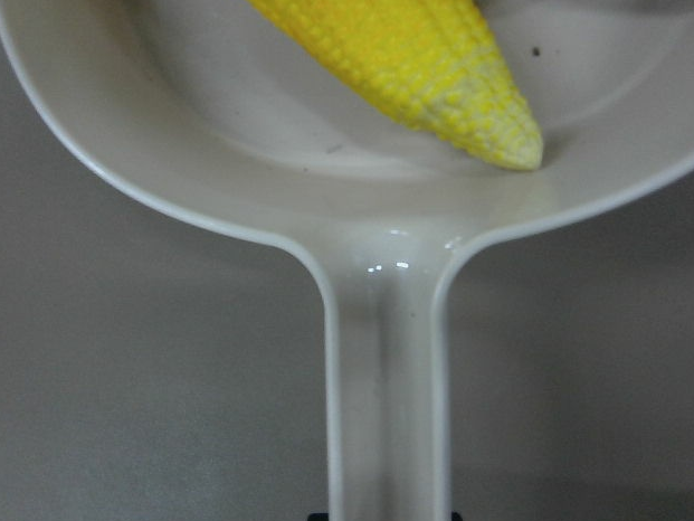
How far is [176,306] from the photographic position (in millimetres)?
227

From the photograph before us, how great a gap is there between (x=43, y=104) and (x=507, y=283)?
0.163 m

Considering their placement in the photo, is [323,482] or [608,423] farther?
[323,482]

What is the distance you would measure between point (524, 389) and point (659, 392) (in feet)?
0.160

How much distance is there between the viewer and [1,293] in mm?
245

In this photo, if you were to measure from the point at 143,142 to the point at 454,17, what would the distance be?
0.332ft

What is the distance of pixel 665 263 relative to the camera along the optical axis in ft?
0.594

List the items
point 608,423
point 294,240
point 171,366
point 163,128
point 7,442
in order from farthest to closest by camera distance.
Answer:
point 7,442, point 171,366, point 608,423, point 163,128, point 294,240

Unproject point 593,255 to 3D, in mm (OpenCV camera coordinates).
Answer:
(88, -2, 185)

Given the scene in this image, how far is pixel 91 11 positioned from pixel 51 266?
11.7 cm

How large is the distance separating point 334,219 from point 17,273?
17.2 centimetres

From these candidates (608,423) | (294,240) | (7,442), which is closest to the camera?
(294,240)

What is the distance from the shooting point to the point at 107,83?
0.167 metres

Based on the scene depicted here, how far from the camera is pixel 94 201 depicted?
220 millimetres

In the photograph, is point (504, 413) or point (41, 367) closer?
point (504, 413)

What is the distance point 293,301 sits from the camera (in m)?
0.215

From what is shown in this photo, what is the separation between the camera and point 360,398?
0.507ft

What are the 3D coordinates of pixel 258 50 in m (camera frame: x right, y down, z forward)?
(-0.029, -0.068, 0.169)

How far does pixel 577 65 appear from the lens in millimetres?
151

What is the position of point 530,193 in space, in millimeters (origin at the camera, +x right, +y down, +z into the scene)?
(50, -18, 143)

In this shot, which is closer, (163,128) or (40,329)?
(163,128)

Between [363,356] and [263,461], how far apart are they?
4.67 inches

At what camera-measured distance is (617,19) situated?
0.477 ft
